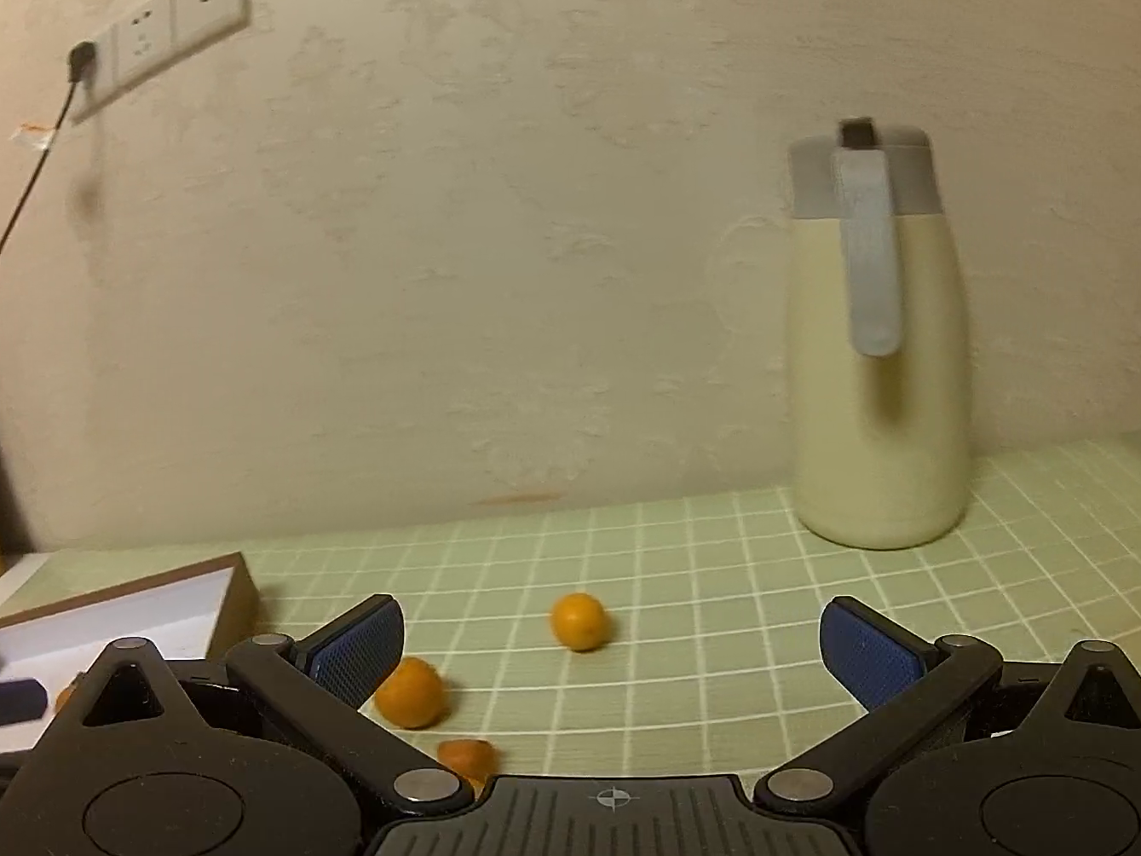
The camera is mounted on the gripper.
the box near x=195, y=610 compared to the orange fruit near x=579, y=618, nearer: the orange fruit
